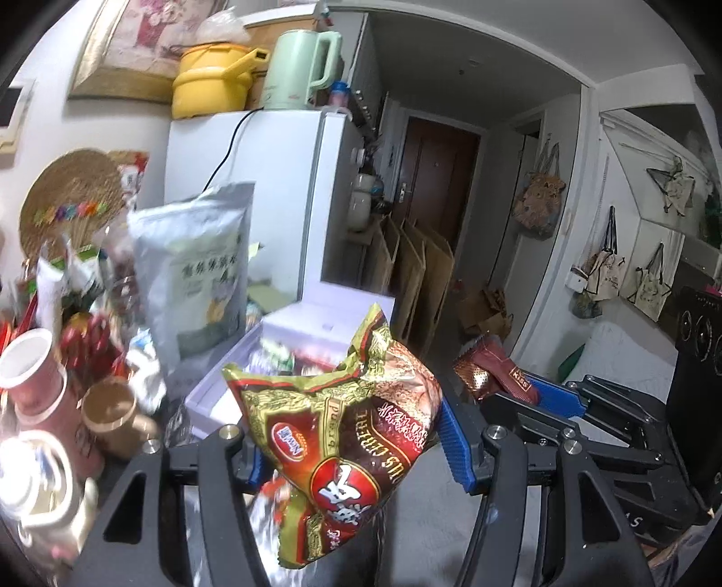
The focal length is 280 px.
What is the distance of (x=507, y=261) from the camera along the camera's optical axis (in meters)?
2.273

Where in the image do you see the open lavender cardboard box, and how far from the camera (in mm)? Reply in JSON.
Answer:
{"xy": [316, 322], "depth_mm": 512}

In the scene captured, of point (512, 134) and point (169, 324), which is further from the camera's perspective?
point (512, 134)

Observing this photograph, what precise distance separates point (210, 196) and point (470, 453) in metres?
0.366

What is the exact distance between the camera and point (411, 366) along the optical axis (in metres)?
0.093

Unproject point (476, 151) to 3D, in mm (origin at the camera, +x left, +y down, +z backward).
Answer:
(-1438, -1885, -2815)

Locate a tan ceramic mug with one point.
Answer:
(110, 417)

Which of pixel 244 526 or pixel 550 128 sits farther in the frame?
pixel 550 128

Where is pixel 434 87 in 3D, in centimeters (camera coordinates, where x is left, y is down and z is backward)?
(-65.3, -189.7, -179.7)

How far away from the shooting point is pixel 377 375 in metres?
0.089

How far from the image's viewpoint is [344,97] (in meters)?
0.690

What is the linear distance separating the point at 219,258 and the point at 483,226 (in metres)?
3.028

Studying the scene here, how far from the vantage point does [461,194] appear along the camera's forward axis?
122.44 inches

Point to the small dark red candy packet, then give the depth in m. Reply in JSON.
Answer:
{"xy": [489, 373], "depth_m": 0.134}

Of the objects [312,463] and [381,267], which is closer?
[312,463]

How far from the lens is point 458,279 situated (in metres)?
3.069

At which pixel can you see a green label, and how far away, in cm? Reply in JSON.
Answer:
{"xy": [199, 271], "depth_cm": 30.6}

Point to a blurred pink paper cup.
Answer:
(27,379)

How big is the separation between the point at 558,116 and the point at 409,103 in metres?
1.805

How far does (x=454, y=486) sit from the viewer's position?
1.734ft

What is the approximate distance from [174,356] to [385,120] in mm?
2881

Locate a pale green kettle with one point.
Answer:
(299,67)

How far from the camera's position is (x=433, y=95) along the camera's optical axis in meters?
2.018
